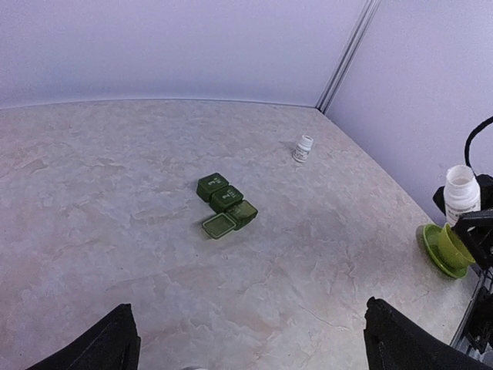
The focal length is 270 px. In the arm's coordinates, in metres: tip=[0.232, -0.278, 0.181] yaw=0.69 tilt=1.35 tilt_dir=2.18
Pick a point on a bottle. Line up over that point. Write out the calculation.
Bottle: at (461, 192)
Where the gripper would land: below the picture
Offset right in the picture ~ 0.160 m
Offset up in the picture ~ 0.082 m
Picture right, in the arm's axes = (cos(yaw), sin(yaw)) = (cos(0.69), sin(0.69)) = (0.771, 0.637)
Picture up, in the arm's axes = (-sin(yaw), cos(yaw)) = (-0.637, 0.771)
Move = offset right * picture right + offset up * picture up = 0.160 * (0.771, 0.637) + 0.082 * (-0.637, 0.771) = (0.071, 0.165) m
Goal = tip + move = (0.232, -0.278) + (0.071, 0.165) = (0.303, -0.113) m
Distance to move = sqrt(0.071**2 + 0.165**2) = 0.180 m
Lined up already (within 0.02 m)? 0.180 >= 0.02, so no
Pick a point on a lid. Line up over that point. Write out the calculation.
Lid: at (221, 223)
Where the gripper would land: below the picture
Offset right in the picture ~ 0.019 m
Offset up in the picture ~ 0.192 m
Picture right, in the arm's axes = (cos(yaw), sin(yaw)) = (cos(0.69), sin(0.69)) = (0.771, 0.637)
Picture up, in the arm's axes = (-sin(yaw), cos(yaw)) = (-0.637, 0.771)
Move = offset right * picture right + offset up * picture up = 0.019 * (0.771, 0.637) + 0.192 * (-0.637, 0.771) = (-0.108, 0.160) m
Goal = tip + move = (0.232, -0.278) + (-0.108, 0.160) = (0.124, -0.118) m
Distance to move = sqrt((-0.108)**2 + 0.160**2) = 0.193 m
Lined up already (within 0.02 m)? 0.193 >= 0.02, so no
